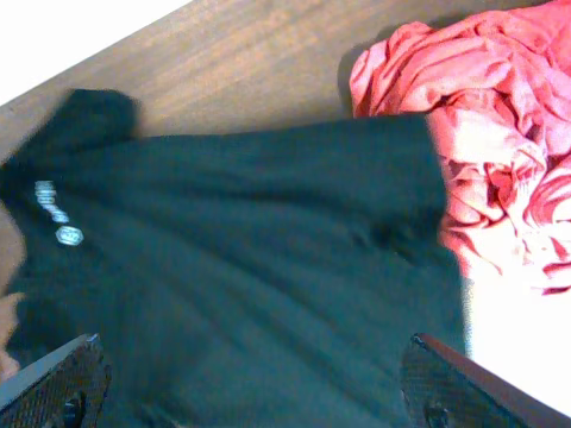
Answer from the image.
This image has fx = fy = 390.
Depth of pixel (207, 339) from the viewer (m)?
0.419 m

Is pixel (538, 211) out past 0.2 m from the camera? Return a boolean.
true

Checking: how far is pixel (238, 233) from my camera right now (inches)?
16.4 in

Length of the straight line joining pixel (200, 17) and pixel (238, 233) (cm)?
32.0 cm

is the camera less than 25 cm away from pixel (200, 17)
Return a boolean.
false

